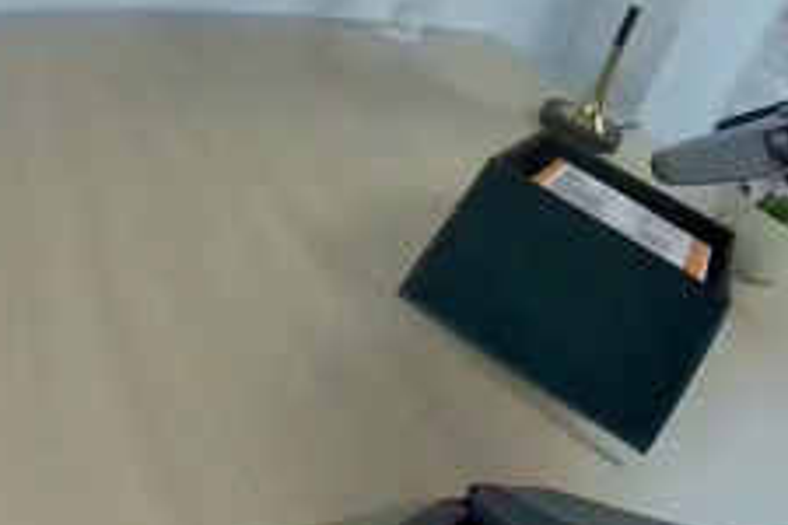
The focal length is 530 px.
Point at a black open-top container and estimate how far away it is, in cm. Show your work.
Location: (537, 281)
Edges: (460, 199), (702, 353)
Size in pixels = sqrt((702 - 460)^2 + (353 - 199)^2) = 287 px
Actual size ≈ 19.7 cm
Depth = focal length * actual size / size in pixels = 530 * 19.7 / 287 = 36.4 cm
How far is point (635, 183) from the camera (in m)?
0.436
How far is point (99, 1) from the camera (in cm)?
55.4
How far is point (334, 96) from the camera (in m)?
0.568
